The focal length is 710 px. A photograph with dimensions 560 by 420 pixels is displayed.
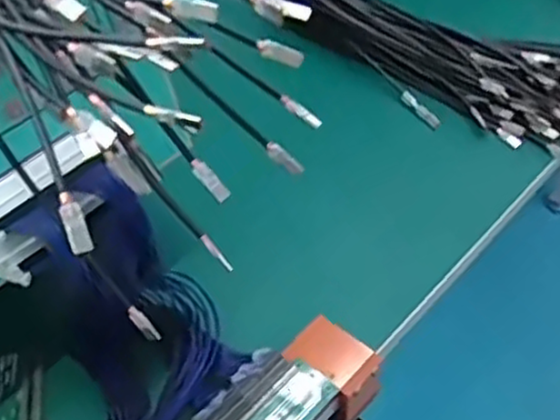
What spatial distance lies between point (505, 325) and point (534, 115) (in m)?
0.788

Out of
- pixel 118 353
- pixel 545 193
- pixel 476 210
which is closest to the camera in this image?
pixel 118 353

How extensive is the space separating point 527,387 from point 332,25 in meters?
0.950

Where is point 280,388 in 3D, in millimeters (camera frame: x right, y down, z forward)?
(1, 121, 471)

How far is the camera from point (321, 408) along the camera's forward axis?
461 mm

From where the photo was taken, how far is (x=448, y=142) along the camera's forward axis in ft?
2.197

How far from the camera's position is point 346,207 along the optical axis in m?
0.751

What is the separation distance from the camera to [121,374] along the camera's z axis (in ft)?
1.579

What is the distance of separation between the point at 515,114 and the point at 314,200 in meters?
0.220

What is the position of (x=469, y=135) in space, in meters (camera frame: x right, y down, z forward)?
(0.174, -0.066, 0.660)

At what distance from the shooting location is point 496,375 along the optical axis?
4.499ft

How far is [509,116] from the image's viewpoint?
65.3 centimetres

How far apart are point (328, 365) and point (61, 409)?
189 mm

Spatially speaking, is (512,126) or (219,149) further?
(219,149)

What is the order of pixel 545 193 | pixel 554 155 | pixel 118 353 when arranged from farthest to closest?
pixel 545 193 → pixel 554 155 → pixel 118 353

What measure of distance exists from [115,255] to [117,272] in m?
0.011

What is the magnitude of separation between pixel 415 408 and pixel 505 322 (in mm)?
257

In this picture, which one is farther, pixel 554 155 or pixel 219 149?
pixel 219 149

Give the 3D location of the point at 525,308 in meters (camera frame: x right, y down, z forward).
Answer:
(0.468, 0.188, 1.324)

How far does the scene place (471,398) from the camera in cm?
139.2

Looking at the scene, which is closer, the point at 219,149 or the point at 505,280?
the point at 219,149

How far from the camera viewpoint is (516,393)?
137.5 cm

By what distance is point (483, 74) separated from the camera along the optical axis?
66.7 centimetres
